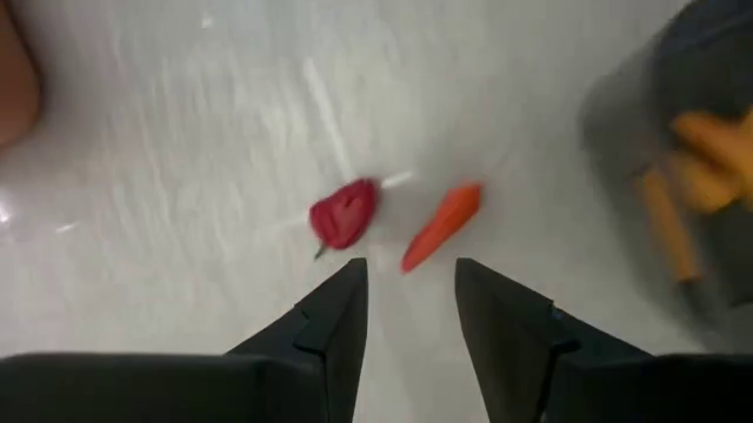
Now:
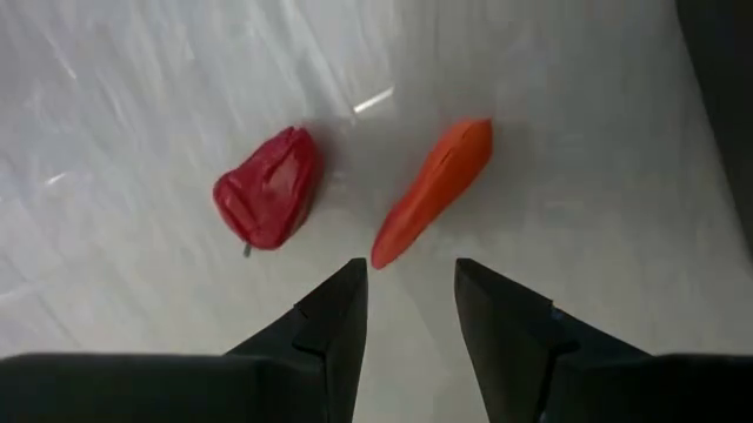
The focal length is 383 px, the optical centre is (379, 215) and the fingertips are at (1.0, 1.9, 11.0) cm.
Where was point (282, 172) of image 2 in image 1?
[356, 202]
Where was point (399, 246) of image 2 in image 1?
[421, 256]
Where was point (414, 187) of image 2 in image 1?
[433, 220]
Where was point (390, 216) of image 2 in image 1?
[416, 237]
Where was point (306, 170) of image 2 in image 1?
[368, 204]
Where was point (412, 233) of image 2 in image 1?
[430, 247]
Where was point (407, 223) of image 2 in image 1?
[428, 241]
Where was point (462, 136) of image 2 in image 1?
[464, 193]
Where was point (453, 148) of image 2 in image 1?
[459, 199]
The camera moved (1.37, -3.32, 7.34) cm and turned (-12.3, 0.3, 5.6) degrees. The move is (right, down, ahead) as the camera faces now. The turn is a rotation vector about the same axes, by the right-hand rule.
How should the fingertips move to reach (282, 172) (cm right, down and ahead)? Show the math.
In image 1: (356, 202)
Lens distortion: small
Corrected for the turn = (356, 202) rotated by (12.3, -0.3, -5.6) degrees = (348, 120)
Disparity in x = 348 − 282 = 66 px
Pixels from centre = 348 − 379 = -31 px
Depth = (focal length × move right − pixels from centre × move ahead) / disparity = (383 × 1.37 − (-31) × 7.34) / 66 = (524.71 − (-227.54)) / 66 = 752.25 / 66 = 11.4 cm
Right of the camera = (x − centre x) × depth / focal length = (282 − 379) × 11.4 / 383 = -2.9 cm
Down from the camera = (y − centre y) × depth / focal length = (172 − 215) × 11.4 / 383 = -1.3 cm
From the fingertips = (right, down, depth) − fingertips = (-2.9, -1.3, 11.4) − (1.0, 1.9, 11.0) = (-3.9, -3.2, 0.4) cm
Is that point where the fingertips would close? no
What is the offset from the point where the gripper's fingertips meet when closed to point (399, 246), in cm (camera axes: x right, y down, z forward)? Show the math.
In image 1: (421, 256)
Lens distortion: small
Corrected for the turn = (421, 256) rotated by (12.3, -0.3, -5.6) degrees = (419, 169)
Disparity in y = 169 − 246 = -77 px
Pixels from centre = 169 − 215 = -46 px
Depth = (focal length × move down − pixels from centre × move ahead) / disparity = (383 × (-3.32) − (-46) × 7.34) / (-77) = (-1271.56 − (-337.64)) / (-77) = -933.92 / (-77) = 12.1 cm
Right of the camera = (x − centre x) × depth / focal length = (399 − 379) × 12.1 / 383 = 0.6 cm
Down from the camera = (y − centre y) × depth / focal length = (246 − 215) × 12.1 / 383 = 1.0 cm
From the fingertips = (right, down, depth) − fingertips = (0.6, 1.0, 12.1) − (1.0, 1.9, 11.0) = (-0.4, -0.9, 1.1) cm
Is that point where the fingertips would close? maybe
